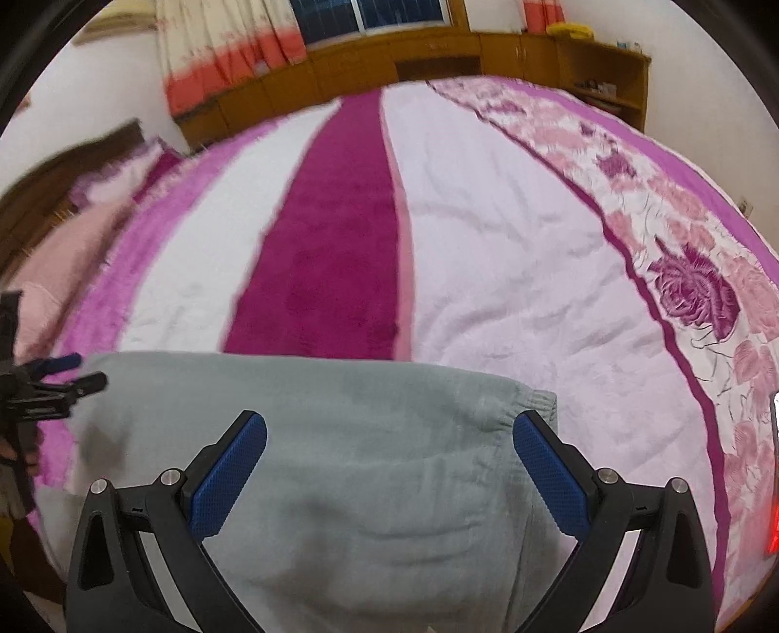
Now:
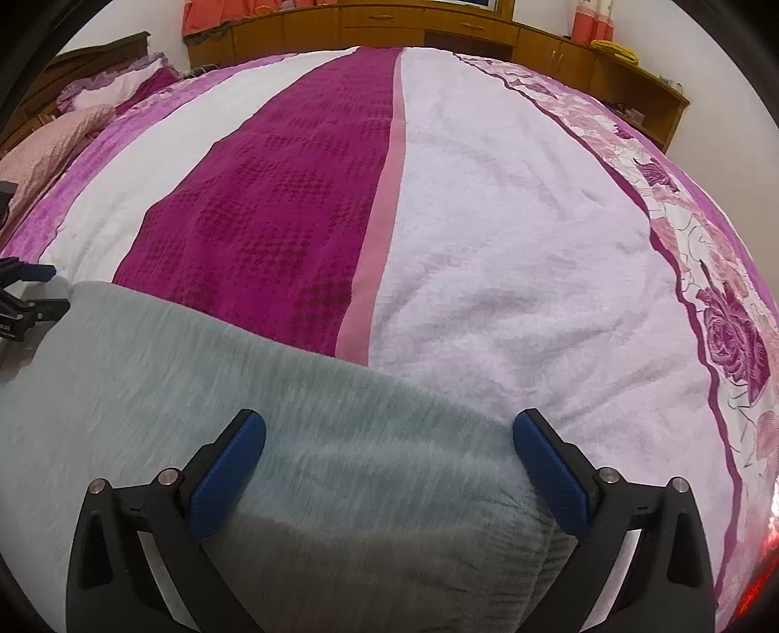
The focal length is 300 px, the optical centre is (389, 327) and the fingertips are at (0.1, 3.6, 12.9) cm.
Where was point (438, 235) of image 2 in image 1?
[443, 284]
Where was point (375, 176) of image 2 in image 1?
[395, 249]
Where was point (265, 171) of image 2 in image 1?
[318, 257]
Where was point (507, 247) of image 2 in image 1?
[487, 282]
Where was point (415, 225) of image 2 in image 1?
[427, 281]
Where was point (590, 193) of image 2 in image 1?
[549, 215]
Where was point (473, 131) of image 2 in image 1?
[456, 188]
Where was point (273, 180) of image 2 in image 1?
[327, 264]
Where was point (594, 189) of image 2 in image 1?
[553, 210]
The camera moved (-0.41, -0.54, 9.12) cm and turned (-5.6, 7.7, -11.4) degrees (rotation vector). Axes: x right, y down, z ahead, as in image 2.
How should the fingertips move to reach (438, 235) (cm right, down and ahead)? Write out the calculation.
In image 1: (443, 284)
Lens distortion: too large to triangulate
Estimated depth ≈ 13.7 cm
Right of the camera = (x − centre x) × depth ÷ focal length = (438 − 389) × 13.7 ÷ 300 = 2.2 cm
Down from the camera = (y − centre y) × depth ÷ focal length = (235 − 327) × 13.7 ÷ 300 = -4.2 cm
From the fingertips = (right, down, depth) − fingertips = (2.2, -4.2, 13.7) − (0.1, 3.6, 12.9) = (2.1, -7.8, 0.8) cm
Between the fingers? no
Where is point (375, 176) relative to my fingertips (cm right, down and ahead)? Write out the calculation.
In image 1: (395, 249)
Lens distortion: too large to triangulate
Estimated depth ≈ 16.6 cm
Right of the camera ≈ -0.9 cm
Down from the camera ≈ -9.2 cm
From the fingertips = (right, down, depth) − fingertips = (-0.9, -9.2, 16.6) − (0.1, 3.6, 12.9) = (-1.0, -12.8, 3.7) cm
Between the fingers? no
